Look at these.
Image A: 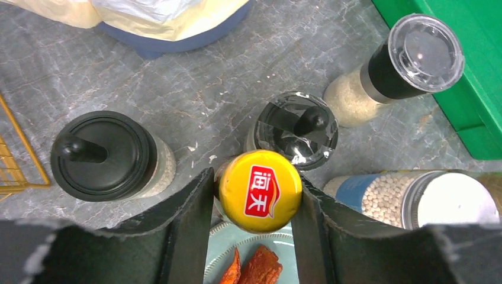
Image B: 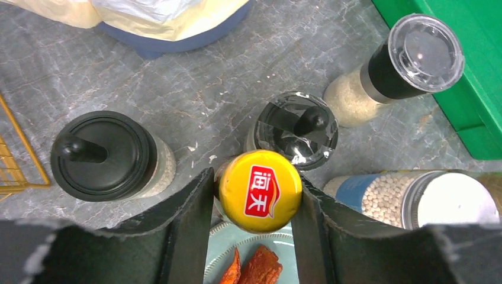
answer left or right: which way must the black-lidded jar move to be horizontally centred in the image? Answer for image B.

Right.

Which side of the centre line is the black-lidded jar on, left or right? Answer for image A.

Left.

